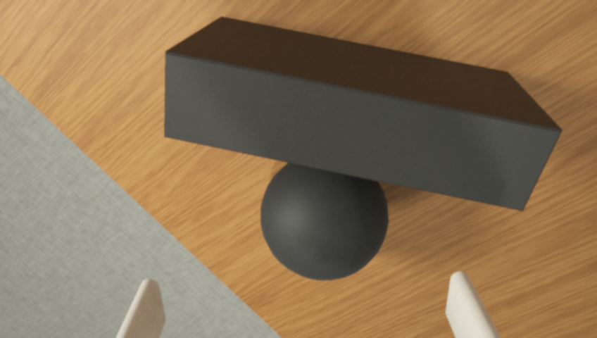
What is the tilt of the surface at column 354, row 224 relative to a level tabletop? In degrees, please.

about 37 degrees

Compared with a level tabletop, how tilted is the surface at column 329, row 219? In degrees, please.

about 36 degrees

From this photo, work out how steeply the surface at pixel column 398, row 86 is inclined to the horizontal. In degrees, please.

about 90 degrees

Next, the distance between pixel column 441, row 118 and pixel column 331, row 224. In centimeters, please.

about 7.0 centimetres

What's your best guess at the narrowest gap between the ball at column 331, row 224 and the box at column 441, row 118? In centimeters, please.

about 1.5 centimetres

